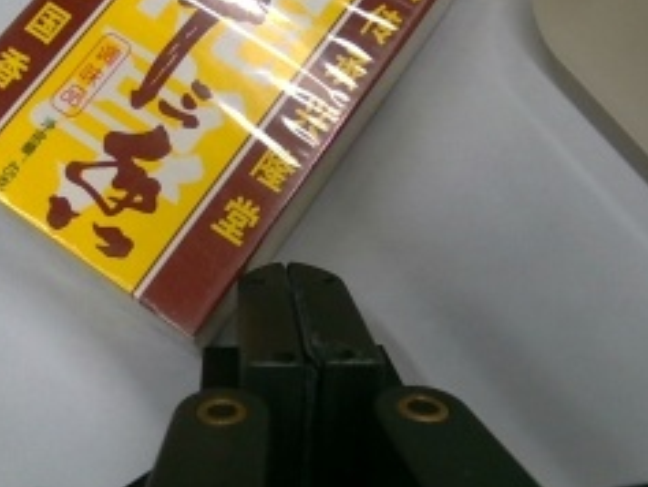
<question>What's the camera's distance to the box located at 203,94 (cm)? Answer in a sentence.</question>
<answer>The box located at 203,94 appears at a camera distance of 9.9 centimetres.</answer>
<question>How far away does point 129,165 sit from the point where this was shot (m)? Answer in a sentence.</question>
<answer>Relative to the camera, point 129,165 sits at a depth of 0.093 metres.</answer>
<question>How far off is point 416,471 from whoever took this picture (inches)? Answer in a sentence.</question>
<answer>The distance between the lens and point 416,471 is 2.3 inches.</answer>
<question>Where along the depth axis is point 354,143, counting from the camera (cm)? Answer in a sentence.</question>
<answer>The z-distance from the camera to point 354,143 is 12.7 centimetres.</answer>
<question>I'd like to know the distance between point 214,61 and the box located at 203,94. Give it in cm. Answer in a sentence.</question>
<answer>distance from point 214,61 to the box located at 203,94 is roughly 0.6 centimetres</answer>
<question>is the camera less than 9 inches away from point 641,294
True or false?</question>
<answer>True.</answer>
